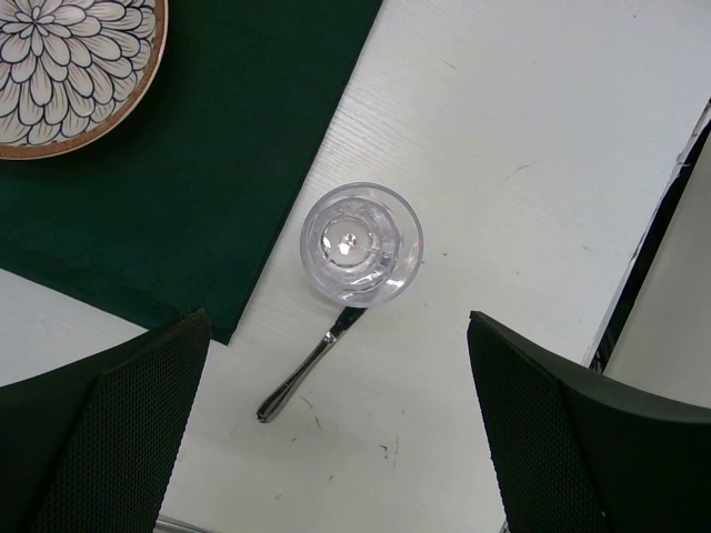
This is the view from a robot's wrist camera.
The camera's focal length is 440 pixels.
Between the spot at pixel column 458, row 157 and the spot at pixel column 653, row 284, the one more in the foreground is the spot at pixel column 458, row 157.
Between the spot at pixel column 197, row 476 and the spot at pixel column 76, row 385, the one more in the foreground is the spot at pixel column 76, row 385.
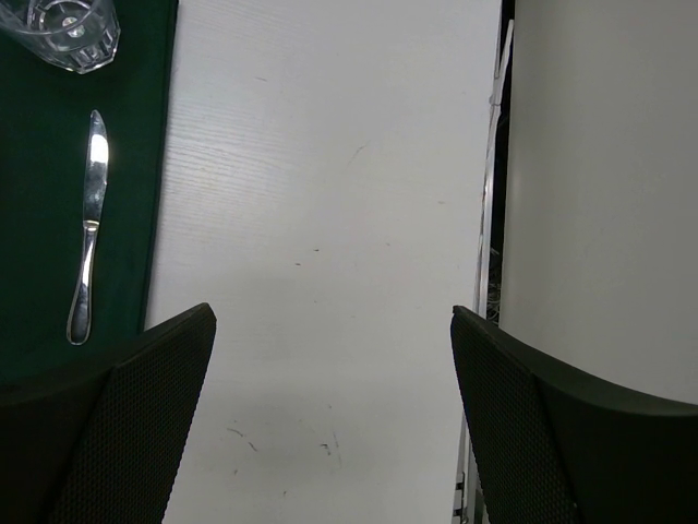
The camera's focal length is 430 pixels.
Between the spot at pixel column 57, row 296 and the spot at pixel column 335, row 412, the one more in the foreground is the spot at pixel column 57, row 296.
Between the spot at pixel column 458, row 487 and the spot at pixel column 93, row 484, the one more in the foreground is the spot at pixel column 93, row 484.
